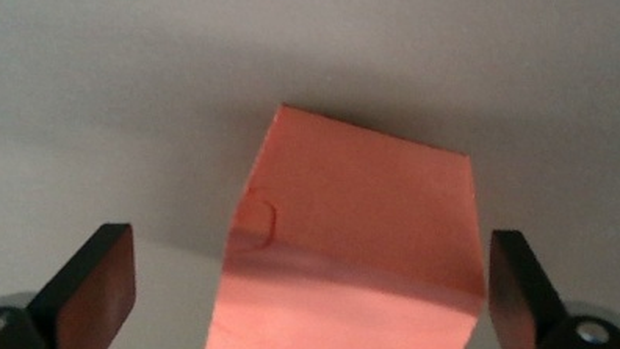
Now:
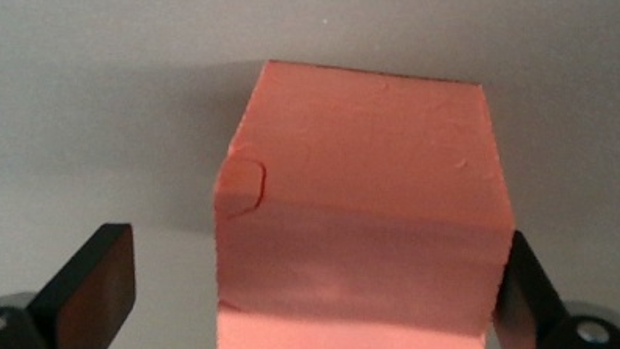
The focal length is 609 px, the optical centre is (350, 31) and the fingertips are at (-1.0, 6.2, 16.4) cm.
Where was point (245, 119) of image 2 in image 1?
[258, 161]
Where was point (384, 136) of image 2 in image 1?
[380, 194]
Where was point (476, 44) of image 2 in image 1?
[469, 110]
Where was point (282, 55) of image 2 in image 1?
[293, 99]
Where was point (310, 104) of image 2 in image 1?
[317, 153]
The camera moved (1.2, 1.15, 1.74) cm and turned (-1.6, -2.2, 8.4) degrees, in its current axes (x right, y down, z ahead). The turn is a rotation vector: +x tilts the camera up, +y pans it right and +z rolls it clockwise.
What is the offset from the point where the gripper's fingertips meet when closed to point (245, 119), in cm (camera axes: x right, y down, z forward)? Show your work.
Match in image 1: (258, 161)
Lens distortion: small
With the camera's turn undone = (258, 161) rotated by (1.6, 2.2, -8.4) degrees = (301, 153)
Disparity in x = 301 - 245 = 56 px
Pixels from centre = 301 - 350 = -49 px
Depth = (focal length · move right - pixels from centre · move ahead) / disparity = (609 · 1.2 - (-49) · 1.74) / 56 = (730.8 - (-85.26)) / 56 = 816.06 / 56 = 14.6 cm
Right of the camera = (x - centre x) · depth / focal length = (245 - 350) · 14.6 / 609 = -2.5 cm
Down from the camera = (y - centre y) · depth / focal length = (119 - 31) · 14.6 / 609 = 2.1 cm
Offset = (right, down, depth) - fingertips = (-2.5, 2.1, 14.6) - (-1.0, 6.2, 16.4) = (-1.5, -4.1, -1.8) cm
Between the fingers? no
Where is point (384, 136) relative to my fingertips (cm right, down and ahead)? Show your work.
Match in image 1: (380, 194)
Lens distortion: small
With the camera's turn undone = (380, 194) rotated by (1.6, 2.2, -8.4) degrees = (425, 169)
Disparity in x = 425 - 384 = 41 px
Pixels from centre = 425 - 350 = 75 px
Depth = (focal length · move right - pixels from centre · move ahead) / disparity = (609 · 1.2 - 75 · 1.74) / 41 = (730.8 - 130.5) / 41 = 600.3 / 41 = 14.6 cm
Right of the camera = (x - centre x) · depth / focal length = (384 - 350) · 14.6 / 609 = 0.8 cm
Down from the camera = (y - centre y) · depth / focal length = (136 - 31) · 14.6 / 609 = 2.5 cm
Offset = (right, down, depth) - fingertips = (0.8, 2.5, 14.6) - (-1.0, 6.2, 16.4) = (1.8, -3.7, -1.8) cm
Between the fingers? no
